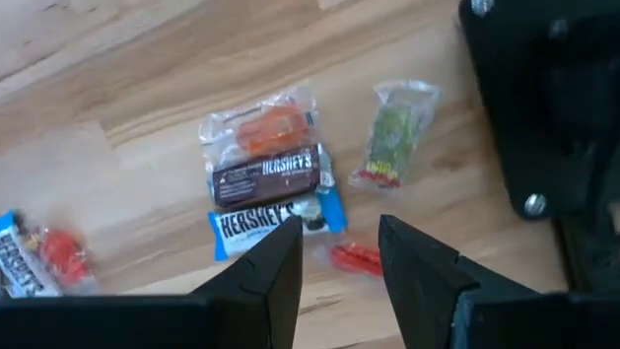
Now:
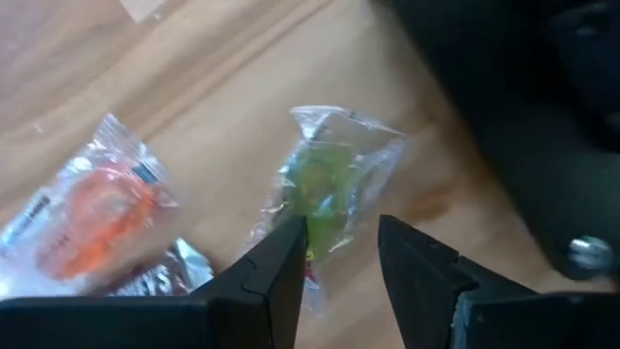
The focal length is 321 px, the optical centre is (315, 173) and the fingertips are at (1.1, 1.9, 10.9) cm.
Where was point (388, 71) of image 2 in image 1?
[456, 73]
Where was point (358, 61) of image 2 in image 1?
[438, 63]
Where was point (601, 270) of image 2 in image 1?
[544, 216]
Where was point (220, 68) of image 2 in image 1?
[355, 48]
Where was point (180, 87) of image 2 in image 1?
[332, 52]
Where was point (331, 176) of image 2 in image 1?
[400, 122]
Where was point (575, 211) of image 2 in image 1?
[541, 185]
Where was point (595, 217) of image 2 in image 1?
[552, 190]
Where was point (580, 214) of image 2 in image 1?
[543, 187]
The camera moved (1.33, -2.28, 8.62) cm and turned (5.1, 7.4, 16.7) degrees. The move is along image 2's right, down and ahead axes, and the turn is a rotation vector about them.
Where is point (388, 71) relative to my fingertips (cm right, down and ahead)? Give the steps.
Same point in image 1: (456, 73)
Lens distortion: small, but the point shifts too little to triangulate reliably
Depth ≈ 10.8 cm
Right of the camera = (x - centre x) · depth / focal length = (388 - 315) · 10.8 / 321 = 2.5 cm
Down from the camera = (y - centre y) · depth / focal length = (71 - 173) · 10.8 / 321 = -3.4 cm
Offset = (right, down, depth) - fingertips = (2.5, -3.4, 10.8) - (1.1, 1.9, 10.9) = (1.4, -5.3, -0.1) cm
If I closed now, would that point be between the fingertips? no
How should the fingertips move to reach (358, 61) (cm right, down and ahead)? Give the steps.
Same point in image 1: (438, 63)
Lens distortion: small, but the point shifts too little to triangulate reliably
Depth ≈ 10.7 cm
Right of the camera = (x - centre x) · depth / focal length = (358 - 315) · 10.7 / 321 = 1.4 cm
Down from the camera = (y - centre y) · depth / focal length = (61 - 173) · 10.7 / 321 = -3.7 cm
Offset = (right, down, depth) - fingertips = (1.4, -3.7, 10.7) - (1.1, 1.9, 10.9) = (0.3, -5.6, -0.2) cm
If I closed now, would that point be between the fingertips? no
